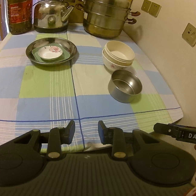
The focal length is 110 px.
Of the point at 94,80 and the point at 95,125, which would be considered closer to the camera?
the point at 95,125

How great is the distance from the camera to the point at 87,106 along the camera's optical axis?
32.4 cm

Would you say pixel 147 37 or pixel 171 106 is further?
pixel 147 37

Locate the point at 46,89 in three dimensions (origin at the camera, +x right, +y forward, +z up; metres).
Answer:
(-0.157, 0.318, 0.026)

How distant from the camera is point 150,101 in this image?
399 millimetres

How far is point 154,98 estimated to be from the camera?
41.3cm

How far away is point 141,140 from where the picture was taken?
0.08m

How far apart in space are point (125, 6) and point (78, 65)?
44.0 cm

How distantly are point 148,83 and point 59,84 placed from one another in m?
0.37

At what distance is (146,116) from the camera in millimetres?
353

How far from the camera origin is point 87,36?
57.3 centimetres

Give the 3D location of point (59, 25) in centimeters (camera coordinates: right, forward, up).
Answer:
(-21.1, 51.8, 41.4)

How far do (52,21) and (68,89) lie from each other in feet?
1.46

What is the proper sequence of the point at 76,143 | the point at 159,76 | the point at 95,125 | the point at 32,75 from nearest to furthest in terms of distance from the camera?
1. the point at 76,143
2. the point at 95,125
3. the point at 32,75
4. the point at 159,76

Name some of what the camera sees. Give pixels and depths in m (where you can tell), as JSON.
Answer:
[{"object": "checked tabletop", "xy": [47, 105], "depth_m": 0.291}, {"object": "cream bowls", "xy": [118, 54]}, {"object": "kettle", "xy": [51, 16], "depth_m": 0.454}, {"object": "steel bowl", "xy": [125, 86], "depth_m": 0.407}, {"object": "oil bottle", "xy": [19, 16], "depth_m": 0.373}, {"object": "green square dish", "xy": [65, 55], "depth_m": 0.424}]

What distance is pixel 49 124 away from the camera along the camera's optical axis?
10.36 inches

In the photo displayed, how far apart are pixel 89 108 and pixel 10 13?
658mm

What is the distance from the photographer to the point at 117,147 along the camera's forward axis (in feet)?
0.23
